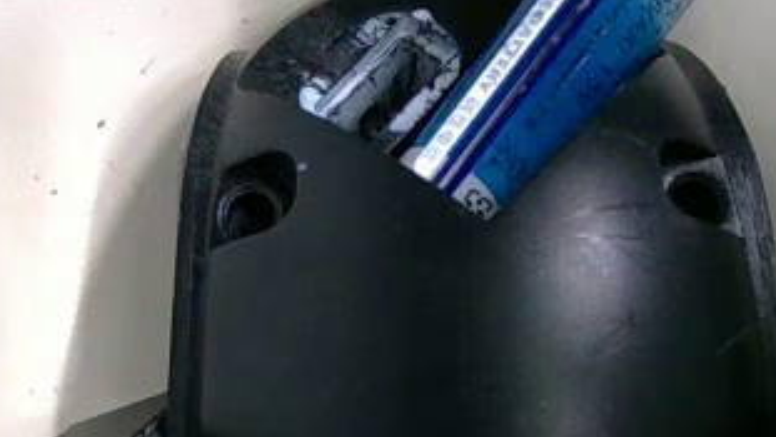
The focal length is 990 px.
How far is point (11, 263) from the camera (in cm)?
11.2
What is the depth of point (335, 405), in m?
0.08
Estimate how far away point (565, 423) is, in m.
0.08
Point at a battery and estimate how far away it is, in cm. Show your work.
Location: (557, 48)
Opposite edges: (514, 16), (613, 92)
Size in pixels = sqrt((613 - 514)**2 + (92 - 16)**2) = 125 px
Actual size ~ 1.2 cm
Distance from the camera = focal length * actual size / size in pixels = 990 * 1.2 / 125 = 9.5 cm
